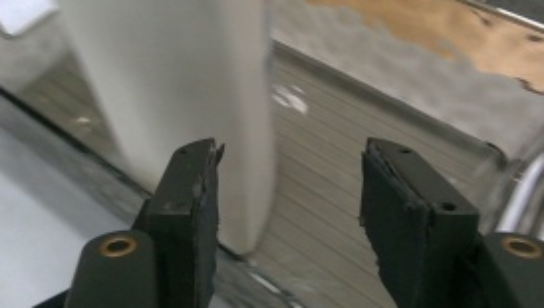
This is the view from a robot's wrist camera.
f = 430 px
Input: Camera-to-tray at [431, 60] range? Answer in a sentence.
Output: The tray at [431, 60] appears at a camera distance of 22.2cm.
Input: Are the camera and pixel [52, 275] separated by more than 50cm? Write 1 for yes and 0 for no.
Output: 0
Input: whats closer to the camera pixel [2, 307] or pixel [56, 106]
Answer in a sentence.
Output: Comparing pixel [2, 307] and pixel [56, 106], the smaller distance from the camera belongs to pixel [2, 307].
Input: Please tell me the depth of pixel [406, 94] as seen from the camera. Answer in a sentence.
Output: Measured from the camera, pixel [406, 94] is 24.9cm away.
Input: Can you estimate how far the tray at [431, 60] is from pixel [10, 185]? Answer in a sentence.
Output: Measured point to point, pixel [10, 185] and the tray at [431, 60] are 23.0cm apart.
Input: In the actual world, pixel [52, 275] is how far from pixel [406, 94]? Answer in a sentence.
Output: Pixel [406, 94] lies at a distance from pixel [52, 275] of about 20.7cm.
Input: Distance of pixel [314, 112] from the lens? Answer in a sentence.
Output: From the viewpoint of this photo, pixel [314, 112] is 25.0cm away.
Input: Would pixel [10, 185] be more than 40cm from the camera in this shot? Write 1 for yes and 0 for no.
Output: 0
